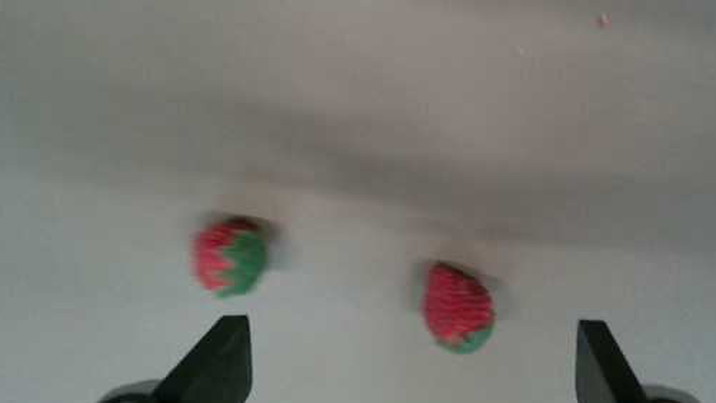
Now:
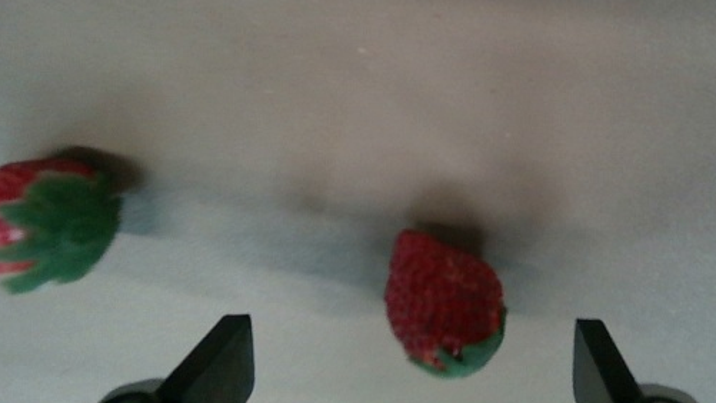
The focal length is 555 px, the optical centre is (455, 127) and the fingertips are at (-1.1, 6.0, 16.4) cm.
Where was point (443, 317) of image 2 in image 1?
[457, 315]
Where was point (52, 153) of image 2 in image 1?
[231, 219]
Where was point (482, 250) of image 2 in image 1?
[480, 277]
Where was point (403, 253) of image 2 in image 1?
[433, 277]
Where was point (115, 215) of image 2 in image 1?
[264, 256]
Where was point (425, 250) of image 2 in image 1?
[447, 276]
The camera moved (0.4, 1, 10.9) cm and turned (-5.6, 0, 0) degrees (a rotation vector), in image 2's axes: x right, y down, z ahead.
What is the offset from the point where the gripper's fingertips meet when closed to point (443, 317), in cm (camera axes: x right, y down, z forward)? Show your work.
Match in image 1: (457, 315)
Lens distortion: small
Corrected for the turn = (457, 315) rotated by (5.6, 0, 0) degrees = (457, 256)
Shift in y = 256 - 317 = -61 px
Pixels from centre = 256 - 127 = 129 px
Depth = (focal length * move down - pixels from centre * move ahead) / shift = (555 * 1 - 129 * 10.9) / (-61) = (555 - 1406.1) / (-61) = -851.1 / (-61) = 14.0 cm
Right of the camera = (x - centre x) * depth / focal length = (443 - 455) * 14.0 / 555 = -0.3 cm
Down from the camera = (y - centre y) * depth / focal length = (317 - 127) * 14.0 / 555 = 4.8 cm
From the fingertips = (right, down, depth) - fingertips = (-0.3, 4.8, 14.0) - (-1.1, 6.0, 16.4) = (0.8, -1.2, -2.4) cm
If I closed now, would that point be between the fingertips? maybe
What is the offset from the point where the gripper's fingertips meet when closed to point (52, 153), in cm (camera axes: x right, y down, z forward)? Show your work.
Match in image 1: (231, 219)
Lens distortion: small
Corrected for the turn = (231, 219) rotated by (5.6, 0, 0) degrees = (234, 164)
Shift in x = 234 - 52 = 182 px
Pixels from centre = 234 - 455 = -221 px
Depth = (focal length * move right - pixels from centre * move ahead) / shift = (555 * 0.4 - (-221) * 10.9) / 182 = (222 - (-2408.9)) / 182 = 2630.9 / 182 = 14.5 cm
Right of the camera ~ -10.7 cm
Down from the camera ~ 0.7 cm
From the fingertips = (right, down, depth) - fingertips = (-10.7, 0.7, 14.5) - (-1.1, 6.0, 16.4) = (-9.6, -5.3, -1.9) cm
If I closed now, would that point be between the fingertips? no
